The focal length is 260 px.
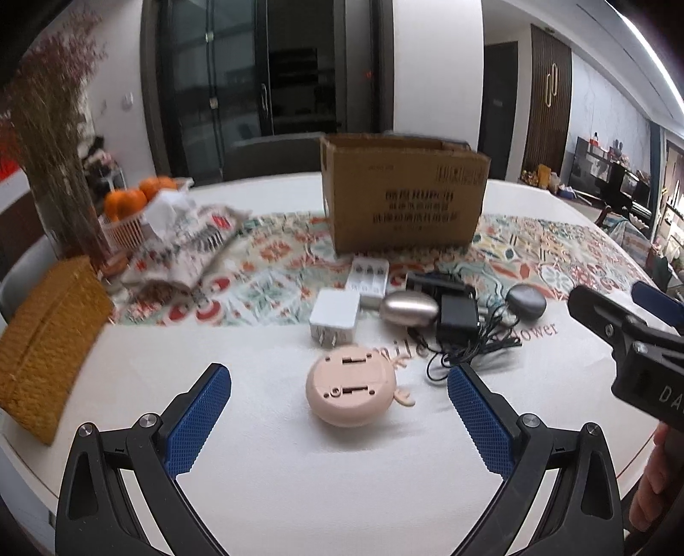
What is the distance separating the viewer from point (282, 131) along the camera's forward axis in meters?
1.538

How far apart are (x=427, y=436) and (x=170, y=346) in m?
0.277

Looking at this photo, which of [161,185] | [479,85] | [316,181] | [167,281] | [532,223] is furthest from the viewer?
[479,85]

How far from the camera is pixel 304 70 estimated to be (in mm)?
1274

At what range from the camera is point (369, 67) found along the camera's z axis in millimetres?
1203

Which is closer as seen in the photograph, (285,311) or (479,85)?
(285,311)

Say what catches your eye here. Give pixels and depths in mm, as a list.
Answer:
- black adapter (457, 319): 238 mm
- pink round disc (351, 391): 182 mm
- white battery charger (367, 278): 321 mm
- open cardboard box (406, 192): 318 mm
- metallic egg-shaped case (410, 308): 251 mm
- dark grey oval case (527, 301): 257 mm

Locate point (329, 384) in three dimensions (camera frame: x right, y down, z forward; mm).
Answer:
(-7, 69, 186)

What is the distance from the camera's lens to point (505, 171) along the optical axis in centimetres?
246.2

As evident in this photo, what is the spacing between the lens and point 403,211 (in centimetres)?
33.6

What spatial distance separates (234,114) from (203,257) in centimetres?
147.7

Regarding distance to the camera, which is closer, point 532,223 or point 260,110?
point 532,223

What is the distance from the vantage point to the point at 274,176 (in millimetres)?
711

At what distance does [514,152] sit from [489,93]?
1088 millimetres

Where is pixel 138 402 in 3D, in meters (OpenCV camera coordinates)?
(-0.204, 0.114, 0.192)

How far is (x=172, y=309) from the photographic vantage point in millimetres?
296

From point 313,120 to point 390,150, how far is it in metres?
1.615

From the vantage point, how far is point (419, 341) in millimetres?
250
